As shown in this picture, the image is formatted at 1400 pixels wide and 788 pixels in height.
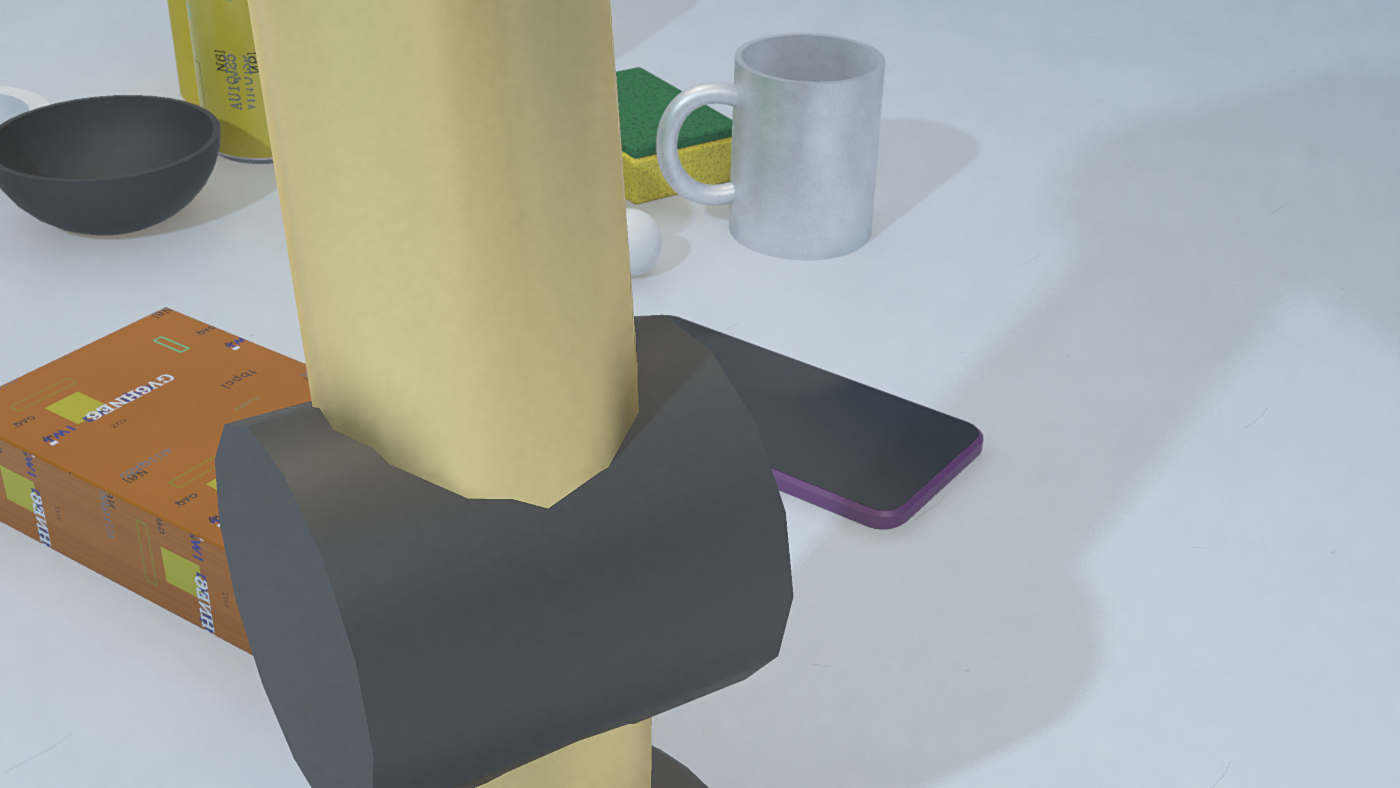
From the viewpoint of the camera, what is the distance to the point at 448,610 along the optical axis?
318 mm

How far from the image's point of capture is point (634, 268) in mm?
759

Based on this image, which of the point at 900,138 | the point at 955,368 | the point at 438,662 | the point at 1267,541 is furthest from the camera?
the point at 900,138

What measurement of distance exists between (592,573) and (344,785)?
6.8 centimetres

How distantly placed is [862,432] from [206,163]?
0.348m

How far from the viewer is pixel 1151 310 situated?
755 mm

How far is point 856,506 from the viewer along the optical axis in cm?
60.3

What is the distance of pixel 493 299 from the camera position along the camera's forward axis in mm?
311

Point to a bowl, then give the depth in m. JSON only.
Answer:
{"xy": [108, 151], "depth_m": 0.841}

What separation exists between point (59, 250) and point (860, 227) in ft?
1.223

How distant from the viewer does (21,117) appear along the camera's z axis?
32.00 inches

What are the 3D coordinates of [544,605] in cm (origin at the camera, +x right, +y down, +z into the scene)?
(-3.0, 4.1, 32.7)

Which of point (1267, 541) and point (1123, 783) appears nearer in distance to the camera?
point (1123, 783)

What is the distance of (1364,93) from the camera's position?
100.0 centimetres

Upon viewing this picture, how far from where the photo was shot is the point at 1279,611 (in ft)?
1.865

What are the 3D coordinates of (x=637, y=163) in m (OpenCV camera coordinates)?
(-0.031, -0.113, 0.826)

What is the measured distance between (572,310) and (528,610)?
0.059 meters

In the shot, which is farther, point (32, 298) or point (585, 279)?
point (32, 298)
